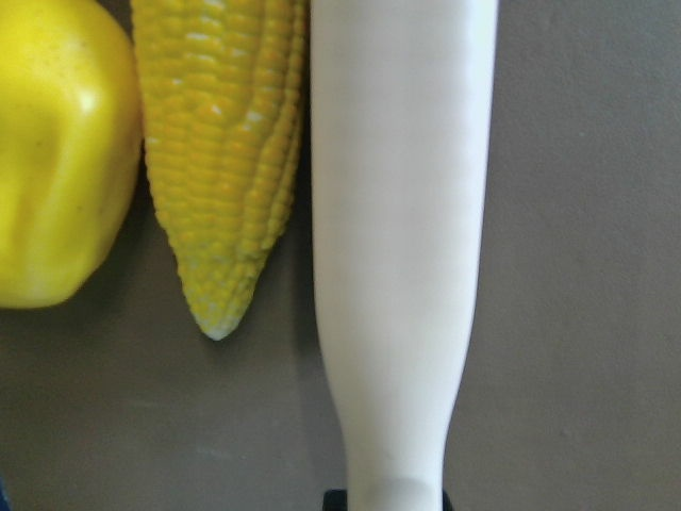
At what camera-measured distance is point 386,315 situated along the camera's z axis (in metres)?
0.104

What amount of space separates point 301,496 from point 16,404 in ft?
0.391

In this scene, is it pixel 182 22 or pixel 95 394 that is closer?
pixel 182 22

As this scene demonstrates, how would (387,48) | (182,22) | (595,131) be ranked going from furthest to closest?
(595,131), (182,22), (387,48)

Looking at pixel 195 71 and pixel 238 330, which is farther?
pixel 238 330

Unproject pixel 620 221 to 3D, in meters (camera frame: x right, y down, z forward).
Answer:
(0.095, -0.011, 0.168)

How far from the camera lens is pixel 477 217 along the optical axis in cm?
10.8

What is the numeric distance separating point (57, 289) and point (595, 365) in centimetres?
18.3

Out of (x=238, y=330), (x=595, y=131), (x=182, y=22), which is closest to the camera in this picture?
(x=182, y=22)

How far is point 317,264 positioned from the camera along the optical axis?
11.4 cm

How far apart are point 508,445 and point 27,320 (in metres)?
0.190

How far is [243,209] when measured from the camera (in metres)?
0.133

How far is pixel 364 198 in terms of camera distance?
0.101 meters

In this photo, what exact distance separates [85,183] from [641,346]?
0.191 meters

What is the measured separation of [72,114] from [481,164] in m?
0.100

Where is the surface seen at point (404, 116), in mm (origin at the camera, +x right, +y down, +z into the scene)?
(12, -27, 97)

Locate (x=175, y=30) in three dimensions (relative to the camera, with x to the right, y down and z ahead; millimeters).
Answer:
(-40, -54, 119)

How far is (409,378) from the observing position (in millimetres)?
106

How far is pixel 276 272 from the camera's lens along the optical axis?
0.578 feet

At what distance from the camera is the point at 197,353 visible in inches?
7.31

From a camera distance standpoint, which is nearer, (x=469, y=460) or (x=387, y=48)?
(x=387, y=48)

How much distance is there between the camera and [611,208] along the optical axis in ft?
0.549

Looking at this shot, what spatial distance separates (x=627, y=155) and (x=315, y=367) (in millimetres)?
131
